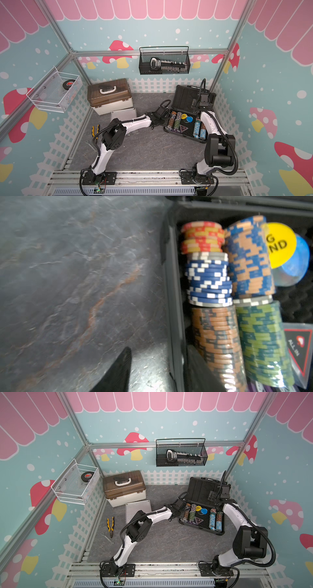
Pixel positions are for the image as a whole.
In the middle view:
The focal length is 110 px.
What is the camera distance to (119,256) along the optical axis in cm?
13.7

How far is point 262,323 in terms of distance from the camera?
0.326ft

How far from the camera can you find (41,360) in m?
0.109

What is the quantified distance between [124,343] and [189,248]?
0.389ft

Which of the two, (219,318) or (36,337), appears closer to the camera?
(219,318)

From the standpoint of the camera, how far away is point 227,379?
0.279 ft

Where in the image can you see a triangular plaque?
[296,348]

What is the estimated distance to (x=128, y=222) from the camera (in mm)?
145

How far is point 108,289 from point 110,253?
0.140ft

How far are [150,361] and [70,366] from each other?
8.3cm

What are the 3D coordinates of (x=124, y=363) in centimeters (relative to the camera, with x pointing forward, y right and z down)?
(8.2, -2.5, 5.1)

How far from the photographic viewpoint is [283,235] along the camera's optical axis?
12.7 cm

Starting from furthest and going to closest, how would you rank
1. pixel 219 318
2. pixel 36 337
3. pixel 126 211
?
pixel 126 211 > pixel 36 337 > pixel 219 318

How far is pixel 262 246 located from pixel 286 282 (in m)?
0.073

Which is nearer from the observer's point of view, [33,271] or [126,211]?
[33,271]

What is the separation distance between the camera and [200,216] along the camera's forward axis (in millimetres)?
114

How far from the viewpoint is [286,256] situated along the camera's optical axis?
0.414 feet

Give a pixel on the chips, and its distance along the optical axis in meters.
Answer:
[213, 277], 0.095 meters

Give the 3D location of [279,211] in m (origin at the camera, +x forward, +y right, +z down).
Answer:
(0.123, 0.138, -0.084)
